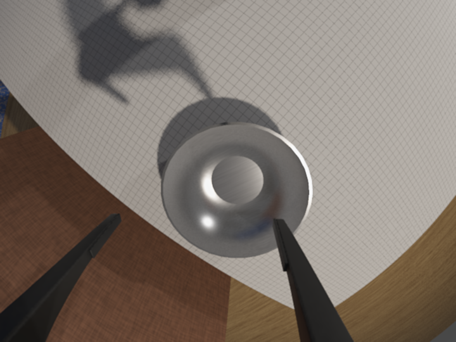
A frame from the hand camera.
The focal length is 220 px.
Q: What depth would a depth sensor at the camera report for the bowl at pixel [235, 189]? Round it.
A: 30 cm
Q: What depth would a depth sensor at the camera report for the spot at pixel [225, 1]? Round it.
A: 22 cm
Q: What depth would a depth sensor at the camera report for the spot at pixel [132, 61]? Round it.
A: 25 cm
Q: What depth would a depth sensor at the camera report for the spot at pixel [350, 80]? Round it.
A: 24 cm
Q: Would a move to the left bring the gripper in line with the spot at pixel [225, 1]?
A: No
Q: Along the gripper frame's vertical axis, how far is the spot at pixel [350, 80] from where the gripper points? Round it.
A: Up by 10 cm
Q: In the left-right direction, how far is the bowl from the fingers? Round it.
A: Right by 3 cm
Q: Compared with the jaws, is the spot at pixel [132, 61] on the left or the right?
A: Left
